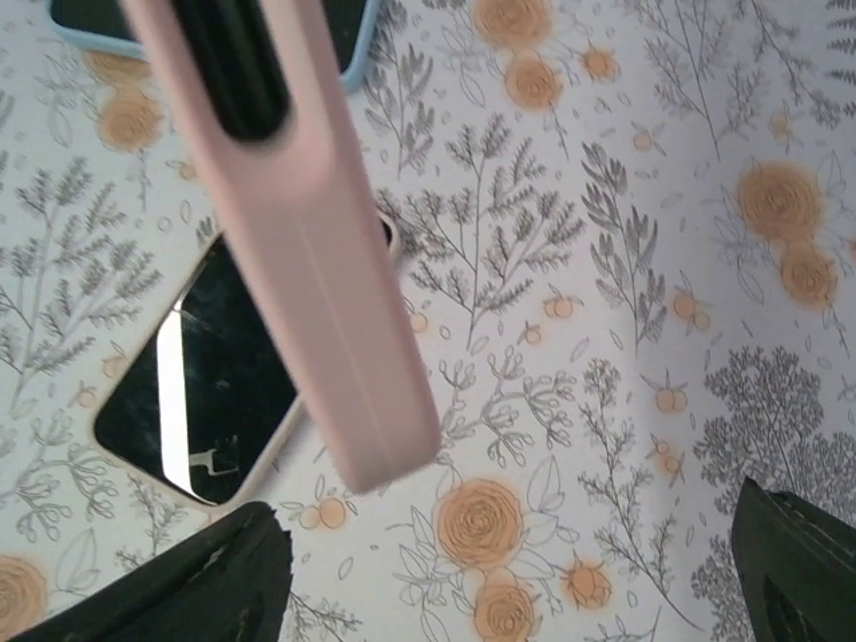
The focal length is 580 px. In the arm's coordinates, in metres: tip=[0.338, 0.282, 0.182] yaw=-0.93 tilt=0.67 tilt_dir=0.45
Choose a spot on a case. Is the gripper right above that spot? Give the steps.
Case: pixel (317, 268)
Spot straight below the gripper: (476, 479)
Error right in the picture ≈ -0.024 m
Error up in the picture ≈ 0.028 m
Picture right, in the arm's axes = (cos(yaw), sin(yaw)) = (cos(-0.93), sin(-0.93)) = (0.598, -0.802)
Picture up, in the arm's axes = (-sin(yaw), cos(yaw)) = (0.802, 0.598)
Move = error right × picture right + error up × picture up = -0.024 × (0.598, -0.802) + 0.028 × (0.802, 0.598) = (0.008, 0.036) m
Target = tip + move = (0.338, 0.282) + (0.008, 0.036) = (0.346, 0.318) m
Distance to move = √(0.008² + 0.036²) = 0.037 m
Lined up (within 0.02 m)? 0.037 ≥ 0.02, so no
